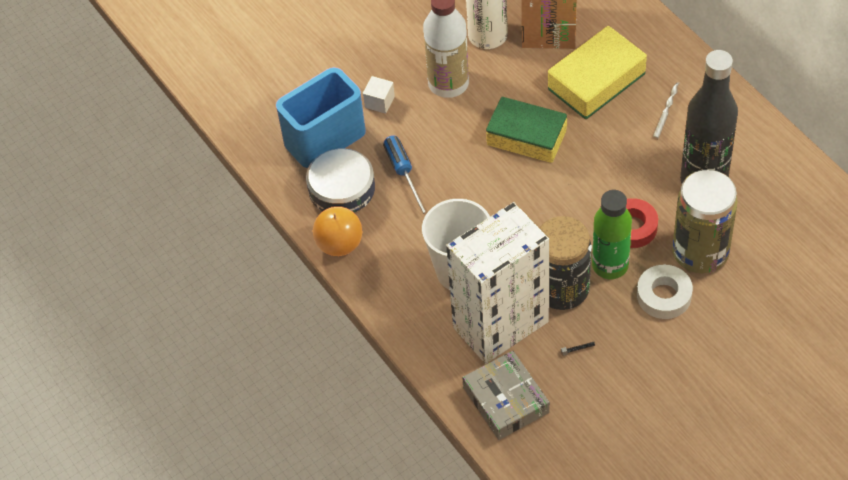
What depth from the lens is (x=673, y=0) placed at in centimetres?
271.3

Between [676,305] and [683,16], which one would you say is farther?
[683,16]

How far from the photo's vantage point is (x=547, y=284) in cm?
205.5

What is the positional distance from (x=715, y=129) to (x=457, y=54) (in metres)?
0.358

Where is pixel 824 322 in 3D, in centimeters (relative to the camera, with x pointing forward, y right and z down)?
(210.5, 47.5, 9.8)

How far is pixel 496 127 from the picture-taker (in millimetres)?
2252

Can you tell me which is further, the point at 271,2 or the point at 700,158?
the point at 271,2

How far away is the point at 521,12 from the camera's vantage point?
2307 millimetres

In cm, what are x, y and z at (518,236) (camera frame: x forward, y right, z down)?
(198.2, 10.6, -0.4)

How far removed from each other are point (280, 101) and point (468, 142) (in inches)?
9.75

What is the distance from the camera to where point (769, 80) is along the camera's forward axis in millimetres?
2595

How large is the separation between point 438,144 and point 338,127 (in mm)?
133

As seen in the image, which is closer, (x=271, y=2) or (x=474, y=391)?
(x=474, y=391)

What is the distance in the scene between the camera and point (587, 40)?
2.368 m

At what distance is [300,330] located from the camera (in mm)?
3010

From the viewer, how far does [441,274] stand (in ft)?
6.993

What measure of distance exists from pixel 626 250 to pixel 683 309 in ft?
0.321
